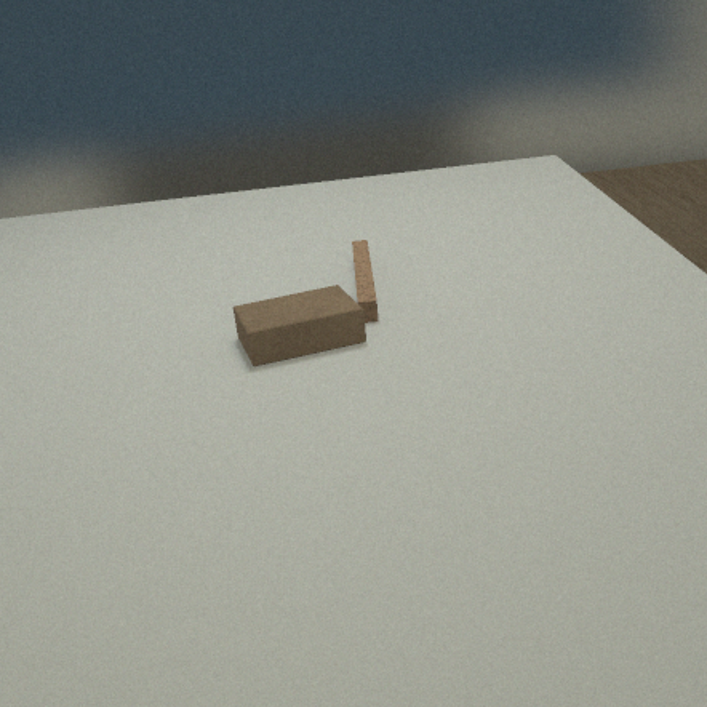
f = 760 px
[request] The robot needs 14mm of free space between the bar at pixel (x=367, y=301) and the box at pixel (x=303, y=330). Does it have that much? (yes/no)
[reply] No
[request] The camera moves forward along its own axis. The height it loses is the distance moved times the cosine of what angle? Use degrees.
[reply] Approx. 66°
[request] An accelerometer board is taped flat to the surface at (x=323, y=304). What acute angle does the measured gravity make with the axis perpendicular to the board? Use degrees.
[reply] Approx. 0°
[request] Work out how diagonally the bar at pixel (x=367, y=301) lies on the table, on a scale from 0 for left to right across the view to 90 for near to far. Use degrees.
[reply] Approx. 88°
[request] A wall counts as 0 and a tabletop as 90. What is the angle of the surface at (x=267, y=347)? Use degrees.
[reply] Approx. 0°
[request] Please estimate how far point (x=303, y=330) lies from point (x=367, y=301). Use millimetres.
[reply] Approx. 64mm
